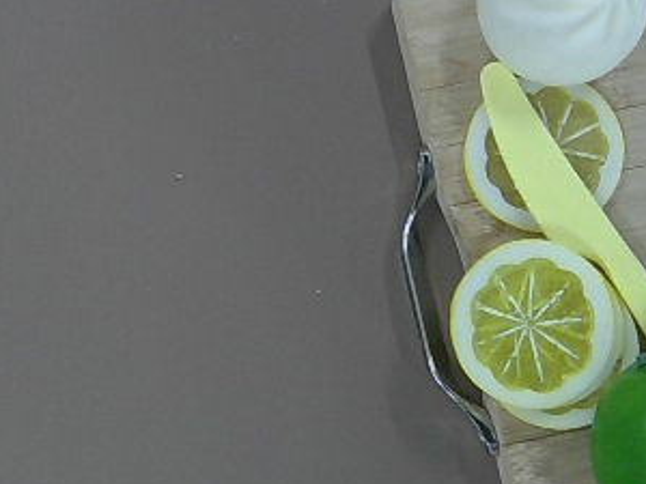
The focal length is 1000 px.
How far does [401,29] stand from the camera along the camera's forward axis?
1.242 feet

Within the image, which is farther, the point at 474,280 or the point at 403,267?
the point at 403,267

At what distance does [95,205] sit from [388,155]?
0.376 ft

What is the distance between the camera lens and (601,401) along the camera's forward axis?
35.6 cm

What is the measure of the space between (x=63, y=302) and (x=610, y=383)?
0.20 metres

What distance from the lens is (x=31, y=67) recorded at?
1.246ft

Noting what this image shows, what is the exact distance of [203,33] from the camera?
0.39 metres

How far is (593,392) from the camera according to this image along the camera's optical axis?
366mm

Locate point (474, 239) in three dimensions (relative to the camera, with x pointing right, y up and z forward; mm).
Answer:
(55, 1, 377)

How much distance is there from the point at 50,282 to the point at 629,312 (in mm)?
214

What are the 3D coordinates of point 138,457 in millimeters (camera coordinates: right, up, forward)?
(-70, -82, 379)

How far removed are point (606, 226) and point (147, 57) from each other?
0.597 feet

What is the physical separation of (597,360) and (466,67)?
0.12 m

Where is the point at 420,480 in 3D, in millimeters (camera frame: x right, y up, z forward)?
(36, -90, 388)

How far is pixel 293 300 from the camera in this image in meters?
0.39

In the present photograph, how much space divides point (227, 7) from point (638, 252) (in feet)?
0.59

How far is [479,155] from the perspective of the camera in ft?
1.22

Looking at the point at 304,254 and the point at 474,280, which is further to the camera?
the point at 304,254

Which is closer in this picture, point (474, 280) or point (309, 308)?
point (474, 280)

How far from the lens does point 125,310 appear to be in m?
0.38

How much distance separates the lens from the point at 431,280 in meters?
0.39
